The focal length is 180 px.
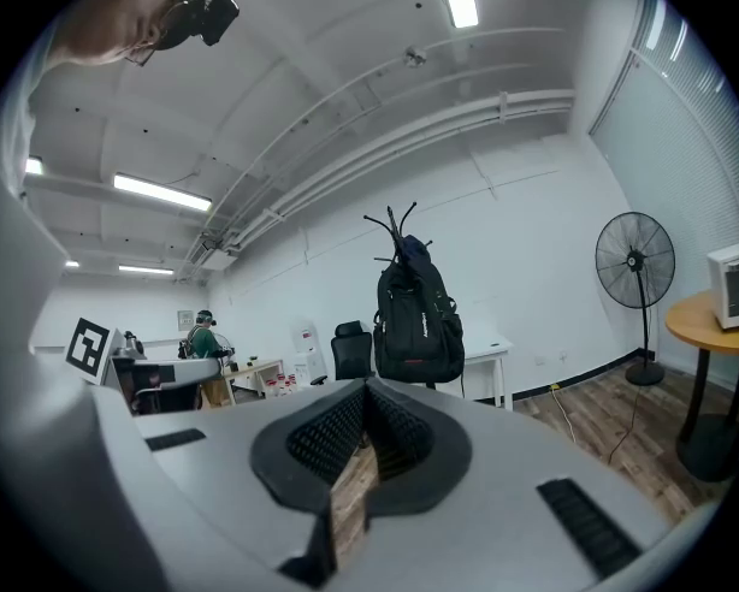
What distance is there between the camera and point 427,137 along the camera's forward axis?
1.385 meters

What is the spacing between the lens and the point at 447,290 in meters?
1.705

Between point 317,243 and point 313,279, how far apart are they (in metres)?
0.510

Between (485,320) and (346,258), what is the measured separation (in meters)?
1.698

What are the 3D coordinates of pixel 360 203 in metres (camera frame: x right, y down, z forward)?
(-0.114, -1.167, 2.153)

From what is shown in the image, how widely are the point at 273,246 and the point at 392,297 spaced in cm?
289.1

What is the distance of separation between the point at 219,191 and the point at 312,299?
238.6 cm

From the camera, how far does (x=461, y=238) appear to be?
164.2 centimetres

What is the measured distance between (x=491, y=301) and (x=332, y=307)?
1.786 metres

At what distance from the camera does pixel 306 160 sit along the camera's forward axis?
2.392 metres

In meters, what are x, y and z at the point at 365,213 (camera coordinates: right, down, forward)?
(-0.052, -1.016, 2.122)

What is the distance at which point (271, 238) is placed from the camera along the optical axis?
2932 millimetres

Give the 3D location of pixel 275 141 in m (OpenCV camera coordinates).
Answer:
(-0.916, -1.497, 1.322)

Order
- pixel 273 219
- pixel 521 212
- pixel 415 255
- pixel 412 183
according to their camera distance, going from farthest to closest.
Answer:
pixel 273 219
pixel 412 183
pixel 521 212
pixel 415 255

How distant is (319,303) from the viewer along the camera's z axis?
7.802 feet

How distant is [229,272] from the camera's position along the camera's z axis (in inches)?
145.97

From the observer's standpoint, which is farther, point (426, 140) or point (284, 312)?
point (284, 312)

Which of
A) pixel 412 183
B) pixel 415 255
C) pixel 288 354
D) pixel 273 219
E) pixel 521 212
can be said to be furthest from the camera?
pixel 288 354

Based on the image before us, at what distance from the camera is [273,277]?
2.839m

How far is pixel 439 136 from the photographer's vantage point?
1.372 metres

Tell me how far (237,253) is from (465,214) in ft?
13.134

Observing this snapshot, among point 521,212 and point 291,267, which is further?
point 291,267
